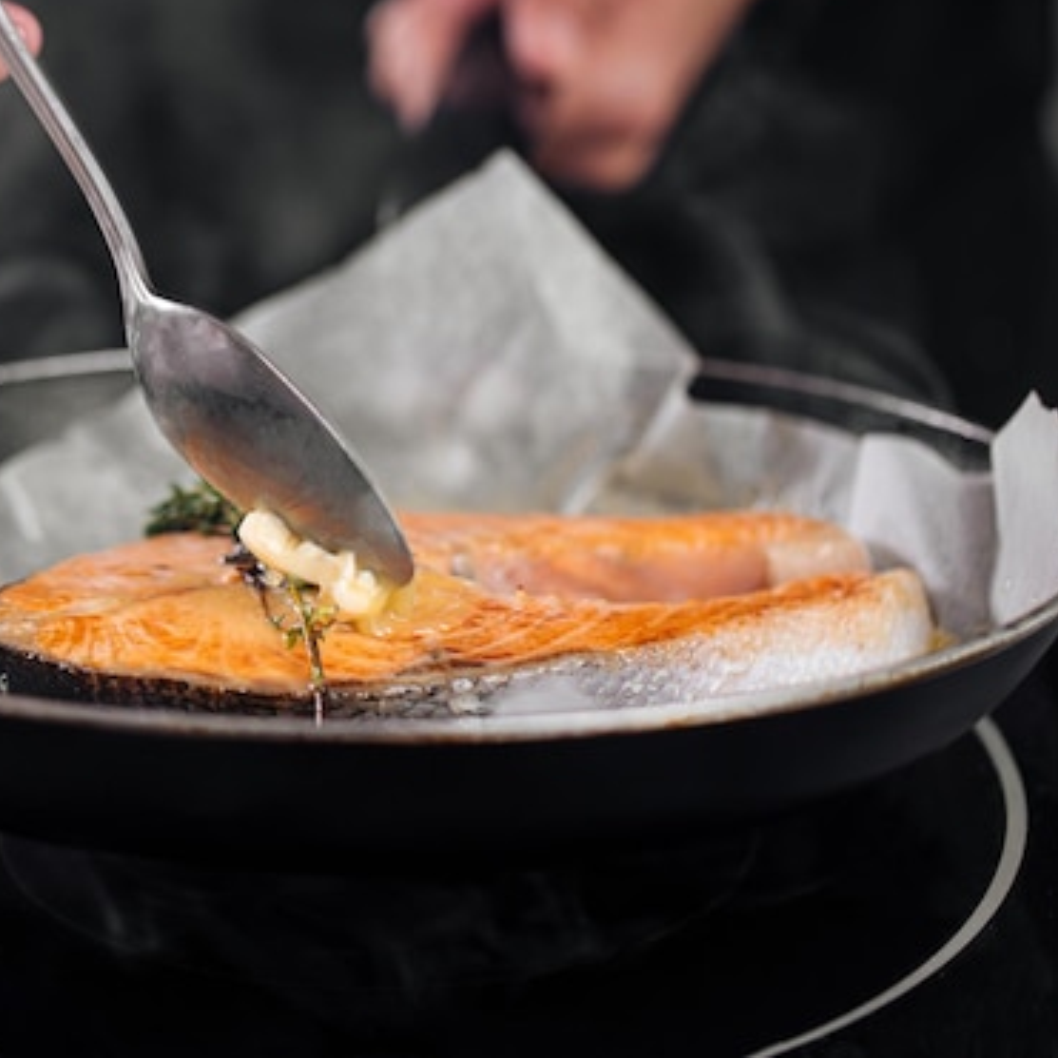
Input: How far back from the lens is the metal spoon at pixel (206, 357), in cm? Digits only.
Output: 57.8
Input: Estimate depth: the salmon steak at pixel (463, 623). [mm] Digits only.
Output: 570
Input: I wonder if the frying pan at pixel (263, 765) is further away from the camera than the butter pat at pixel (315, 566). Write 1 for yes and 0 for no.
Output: 0
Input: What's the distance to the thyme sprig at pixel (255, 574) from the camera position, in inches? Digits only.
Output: 22.7
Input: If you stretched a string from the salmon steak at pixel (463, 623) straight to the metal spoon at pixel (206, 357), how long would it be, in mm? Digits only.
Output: 67
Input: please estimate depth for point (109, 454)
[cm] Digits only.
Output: 67.5
